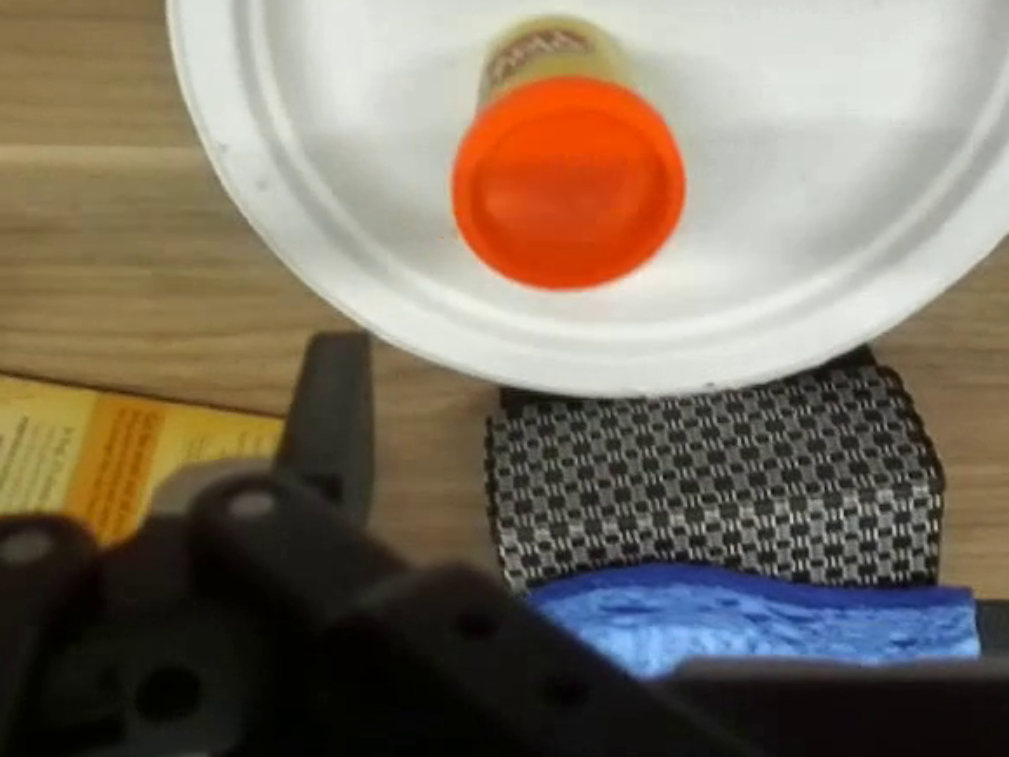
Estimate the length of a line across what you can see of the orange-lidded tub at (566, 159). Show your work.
Physical span ≈ 4.9 cm
Edge pixels: (462, 237), (645, 97)
Span in pixels = √((645 - 462)² + (237 - 97)²) = 230 px
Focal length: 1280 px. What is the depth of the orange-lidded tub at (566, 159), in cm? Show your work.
Distance from the camera = focal length · physical span / span in pixels = 1280 · 4.9 / 230 = 27.3 cm
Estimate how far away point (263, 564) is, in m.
0.106
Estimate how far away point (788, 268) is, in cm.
33.9
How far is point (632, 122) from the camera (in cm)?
26.4
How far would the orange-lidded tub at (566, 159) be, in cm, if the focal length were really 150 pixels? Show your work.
Distance from the camera = focal length · physical span / span in pixels = 150 · 4.9 / 230 = 3.2 cm
